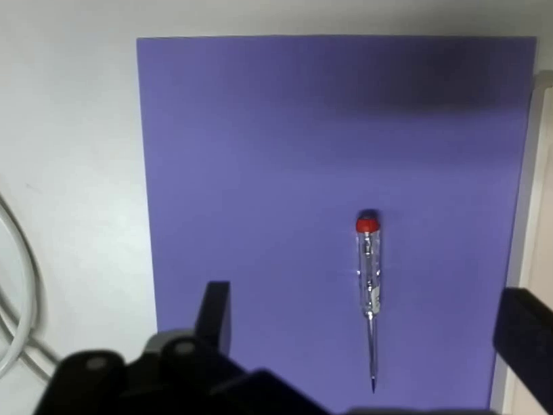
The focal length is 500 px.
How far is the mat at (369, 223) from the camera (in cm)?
35.3
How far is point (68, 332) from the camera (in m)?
0.386
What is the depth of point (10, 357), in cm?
37.6
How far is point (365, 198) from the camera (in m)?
0.347
